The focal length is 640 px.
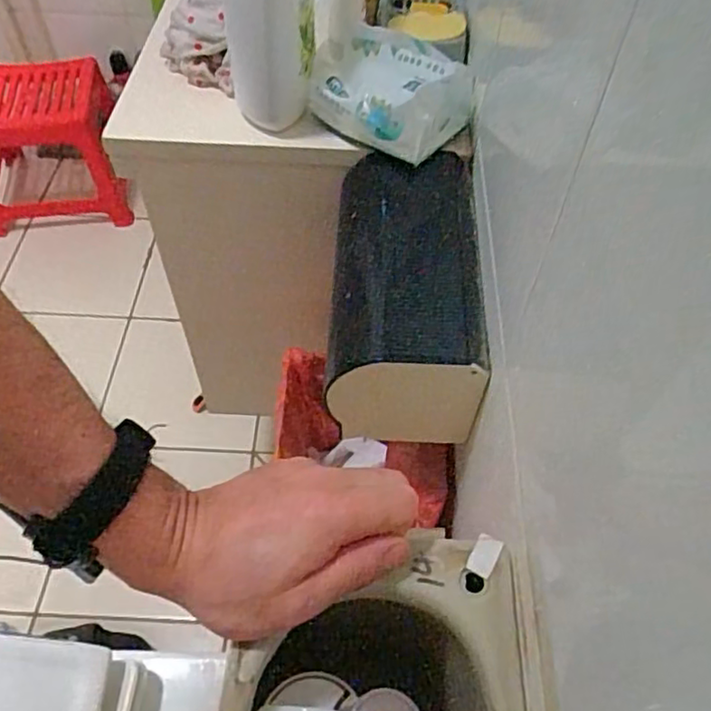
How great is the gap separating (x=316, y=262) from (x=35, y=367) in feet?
1.433

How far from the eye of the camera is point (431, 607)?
0.349 m

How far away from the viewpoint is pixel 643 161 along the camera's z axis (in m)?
0.585

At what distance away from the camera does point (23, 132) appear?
1469 millimetres

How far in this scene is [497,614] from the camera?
342 mm

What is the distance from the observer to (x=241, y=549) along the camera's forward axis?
320 mm

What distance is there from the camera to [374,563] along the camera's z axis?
1.108ft

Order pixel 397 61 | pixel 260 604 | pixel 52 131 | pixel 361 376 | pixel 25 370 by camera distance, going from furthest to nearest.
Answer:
pixel 52 131
pixel 397 61
pixel 361 376
pixel 260 604
pixel 25 370

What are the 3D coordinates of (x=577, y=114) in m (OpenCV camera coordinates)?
(0.196, -0.213, 0.565)

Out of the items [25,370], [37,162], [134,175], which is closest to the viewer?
[25,370]

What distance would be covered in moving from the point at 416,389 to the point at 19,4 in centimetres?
169.3

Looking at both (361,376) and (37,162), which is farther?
(37,162)

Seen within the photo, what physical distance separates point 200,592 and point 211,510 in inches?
1.66

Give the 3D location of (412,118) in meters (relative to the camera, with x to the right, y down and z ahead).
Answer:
(0.049, -0.207, 0.559)

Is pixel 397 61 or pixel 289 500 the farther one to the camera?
pixel 397 61

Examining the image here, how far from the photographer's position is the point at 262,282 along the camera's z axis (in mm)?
733

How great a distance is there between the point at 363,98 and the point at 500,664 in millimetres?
450

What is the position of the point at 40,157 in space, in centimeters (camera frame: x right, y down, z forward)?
(-84.5, -53.0, 171.4)

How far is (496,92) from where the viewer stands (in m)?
0.554

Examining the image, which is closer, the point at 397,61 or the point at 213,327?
the point at 397,61

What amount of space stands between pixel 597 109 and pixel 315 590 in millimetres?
476

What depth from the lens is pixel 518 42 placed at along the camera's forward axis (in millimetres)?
590

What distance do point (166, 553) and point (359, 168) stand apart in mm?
397
